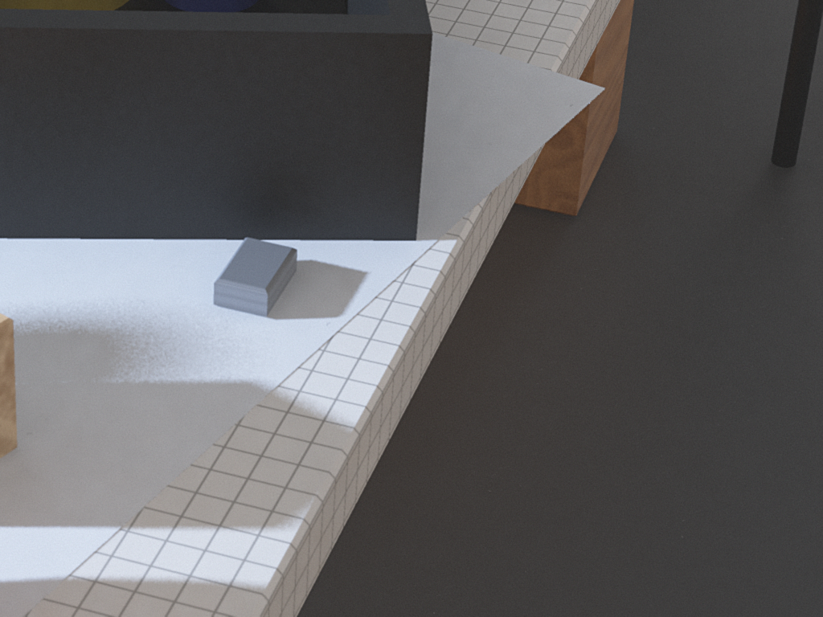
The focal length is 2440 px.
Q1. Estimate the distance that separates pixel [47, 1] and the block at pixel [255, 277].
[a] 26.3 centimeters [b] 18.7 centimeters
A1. [b]

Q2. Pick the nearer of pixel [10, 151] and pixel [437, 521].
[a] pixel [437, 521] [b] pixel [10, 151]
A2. [b]

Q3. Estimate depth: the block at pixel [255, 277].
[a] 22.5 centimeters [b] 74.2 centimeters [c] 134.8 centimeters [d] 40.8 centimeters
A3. [b]

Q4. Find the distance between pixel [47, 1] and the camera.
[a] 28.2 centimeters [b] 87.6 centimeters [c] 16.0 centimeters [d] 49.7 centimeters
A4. [b]

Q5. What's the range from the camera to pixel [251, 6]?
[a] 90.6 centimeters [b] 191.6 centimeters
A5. [a]

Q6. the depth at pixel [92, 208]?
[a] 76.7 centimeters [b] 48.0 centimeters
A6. [a]

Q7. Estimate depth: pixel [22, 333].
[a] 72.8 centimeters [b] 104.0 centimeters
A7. [a]

